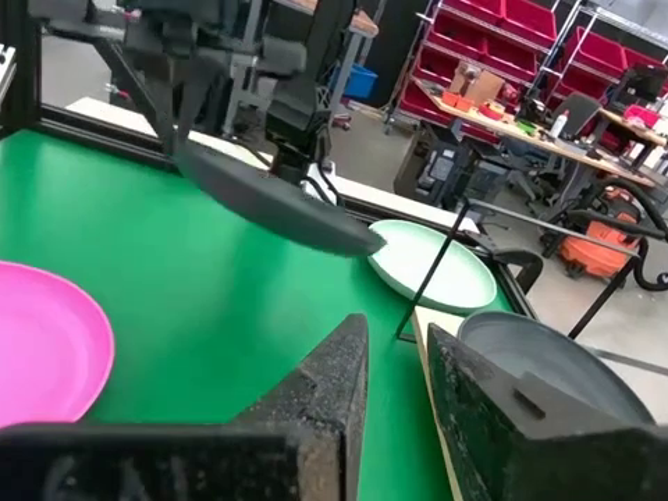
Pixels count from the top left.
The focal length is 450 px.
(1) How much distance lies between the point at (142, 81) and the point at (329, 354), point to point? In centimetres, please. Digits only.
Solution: 58.2
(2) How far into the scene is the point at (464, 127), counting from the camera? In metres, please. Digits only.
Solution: 2.811
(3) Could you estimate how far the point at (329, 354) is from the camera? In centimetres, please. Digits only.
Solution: 8.1
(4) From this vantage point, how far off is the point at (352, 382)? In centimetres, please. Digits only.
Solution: 7.0
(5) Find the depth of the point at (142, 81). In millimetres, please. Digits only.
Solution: 561
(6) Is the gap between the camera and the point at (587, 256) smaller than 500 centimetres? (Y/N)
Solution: Y.
